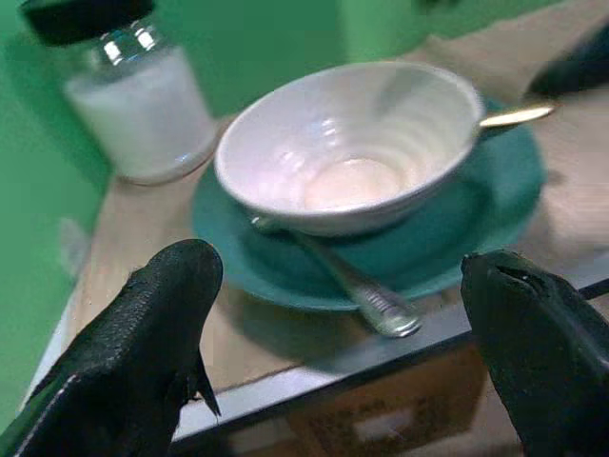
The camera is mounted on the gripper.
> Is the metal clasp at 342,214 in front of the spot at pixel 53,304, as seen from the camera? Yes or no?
Not found.
